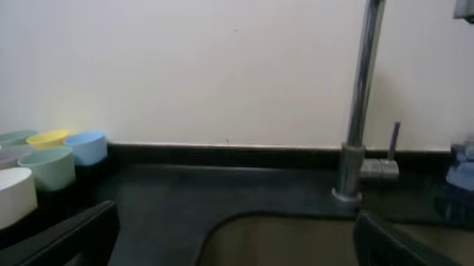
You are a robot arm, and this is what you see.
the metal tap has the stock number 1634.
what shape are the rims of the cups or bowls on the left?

round

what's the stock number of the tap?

the tap's stock number is 1634.

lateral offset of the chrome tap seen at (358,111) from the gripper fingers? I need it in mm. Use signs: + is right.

182

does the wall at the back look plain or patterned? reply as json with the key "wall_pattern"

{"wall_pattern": "plain"}

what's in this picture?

a dark countertop with a sink and a metal tap, some pastel cups or bowls on the left, and a pale wall behind.

